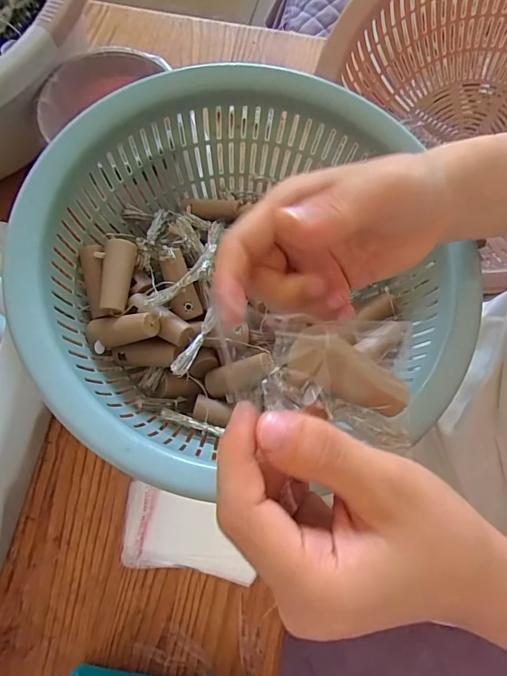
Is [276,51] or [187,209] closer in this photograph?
[187,209]

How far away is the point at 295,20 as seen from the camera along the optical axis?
60.8cm

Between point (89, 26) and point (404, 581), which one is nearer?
point (404, 581)

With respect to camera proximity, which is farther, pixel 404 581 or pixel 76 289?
pixel 76 289

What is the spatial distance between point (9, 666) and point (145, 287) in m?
0.286

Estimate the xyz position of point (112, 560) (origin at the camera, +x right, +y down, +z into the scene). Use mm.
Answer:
(-106, 167, 329)

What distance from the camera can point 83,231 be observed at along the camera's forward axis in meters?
0.302

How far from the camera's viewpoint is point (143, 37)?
0.451 metres

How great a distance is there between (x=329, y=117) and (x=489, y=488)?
0.284 meters

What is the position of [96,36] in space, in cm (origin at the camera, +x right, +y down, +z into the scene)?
(-16.5, -31.7, 44.2)

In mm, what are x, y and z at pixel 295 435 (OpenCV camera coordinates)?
(13, 31, 138)

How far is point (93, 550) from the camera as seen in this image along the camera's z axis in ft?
1.088

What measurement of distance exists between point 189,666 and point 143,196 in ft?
1.146

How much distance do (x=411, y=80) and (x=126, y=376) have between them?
1.337 feet

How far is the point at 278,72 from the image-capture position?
302 millimetres

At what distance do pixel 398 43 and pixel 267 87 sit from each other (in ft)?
0.610

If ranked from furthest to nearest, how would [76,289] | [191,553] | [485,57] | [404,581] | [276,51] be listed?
[276,51], [485,57], [191,553], [76,289], [404,581]

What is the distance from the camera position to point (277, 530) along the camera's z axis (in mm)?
130

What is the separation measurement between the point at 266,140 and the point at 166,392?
21.4 cm

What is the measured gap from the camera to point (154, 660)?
31.2 cm

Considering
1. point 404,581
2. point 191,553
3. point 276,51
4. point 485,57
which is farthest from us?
point 276,51

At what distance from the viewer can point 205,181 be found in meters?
0.360

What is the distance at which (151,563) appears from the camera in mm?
327
